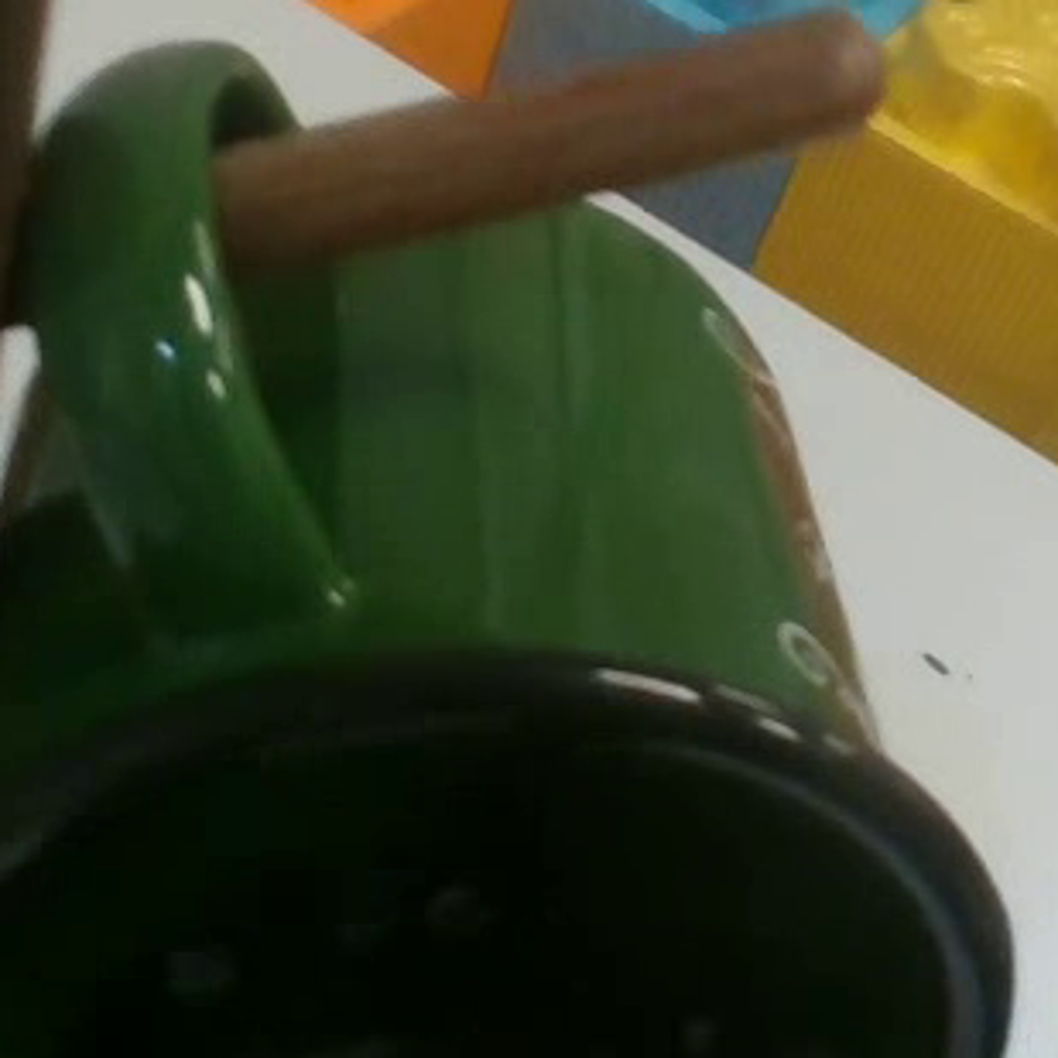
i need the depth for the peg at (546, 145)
About 5.5 inches

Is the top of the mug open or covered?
The top of the mug is open.

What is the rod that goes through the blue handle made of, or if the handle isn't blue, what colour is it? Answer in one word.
Green

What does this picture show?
A close-up of a glossy green mug with a wooden rod through its handle, on a white surface with colourful items in the background.

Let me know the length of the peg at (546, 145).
About 1.8 inches

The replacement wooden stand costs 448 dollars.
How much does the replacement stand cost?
The replacement stand costs 448 dollars.

